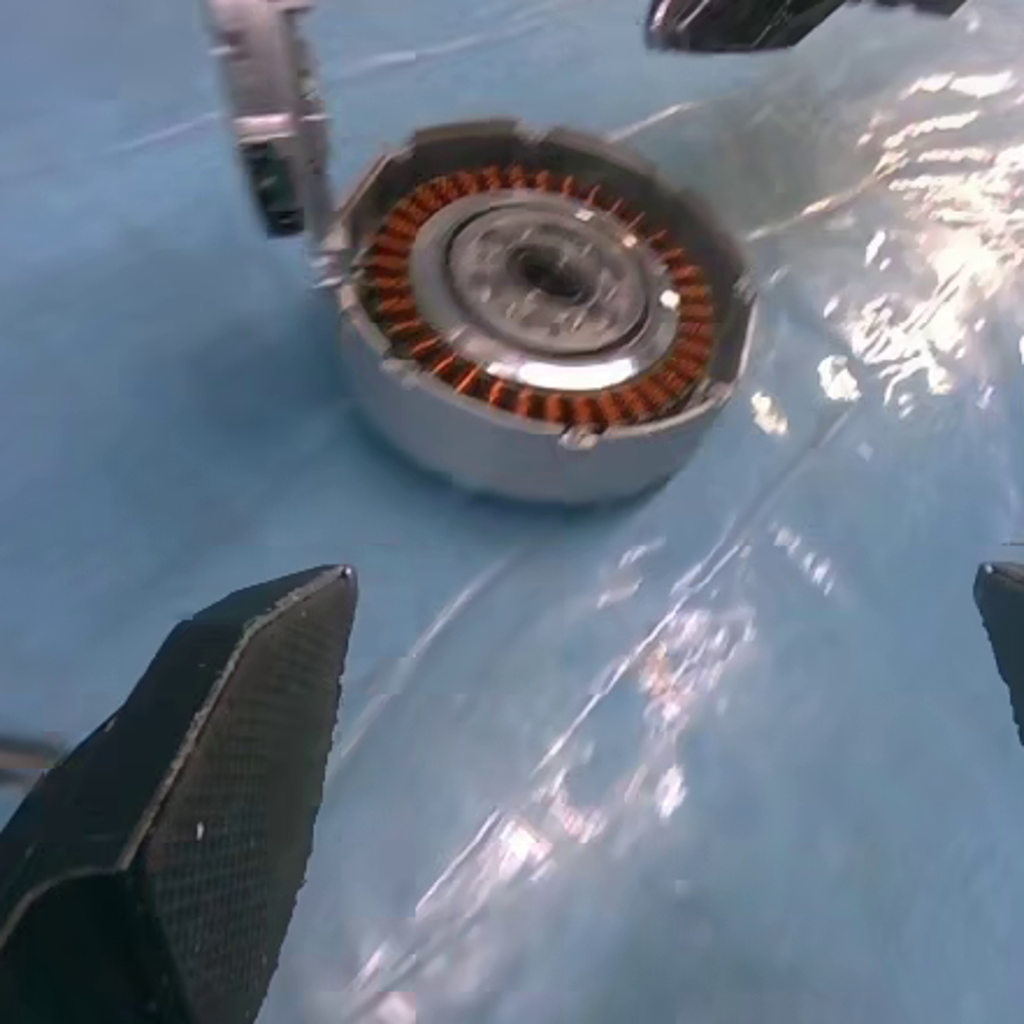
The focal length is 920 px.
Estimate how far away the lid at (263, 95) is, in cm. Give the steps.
Physical size ≈ 1.1 cm
Edge pixels: (229, 100), (317, 89)
Size in the image = √((317 − 229)² + (100 − 89)²) = 89 px
Distance = focal length × physical size ÷ size in the image = 920 × 1.1 ÷ 89 = 11.4 cm
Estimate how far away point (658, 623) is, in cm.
19.0
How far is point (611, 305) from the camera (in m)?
0.198
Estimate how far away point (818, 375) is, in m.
0.243
